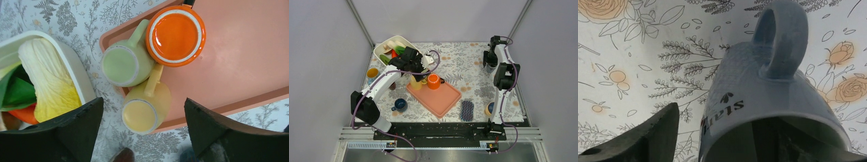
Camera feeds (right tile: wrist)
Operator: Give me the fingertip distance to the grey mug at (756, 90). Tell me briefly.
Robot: 53 mm in a straight line.
